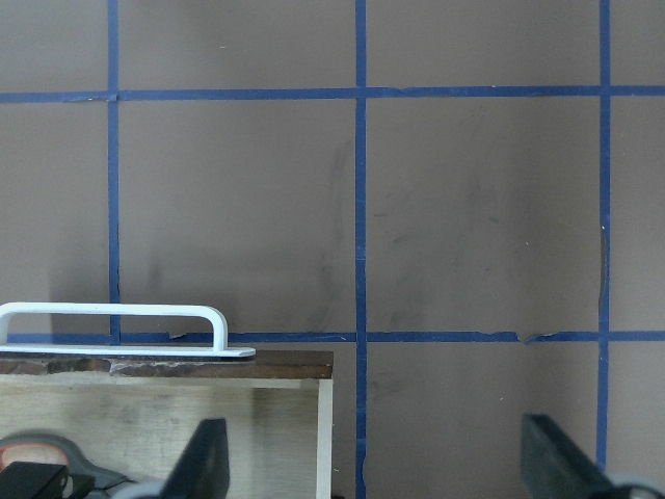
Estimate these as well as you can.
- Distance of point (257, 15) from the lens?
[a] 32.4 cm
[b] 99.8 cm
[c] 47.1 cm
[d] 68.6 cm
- c
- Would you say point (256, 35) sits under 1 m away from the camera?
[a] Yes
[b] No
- a
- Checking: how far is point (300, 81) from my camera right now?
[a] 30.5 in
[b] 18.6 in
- b
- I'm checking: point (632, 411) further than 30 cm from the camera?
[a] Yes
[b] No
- a
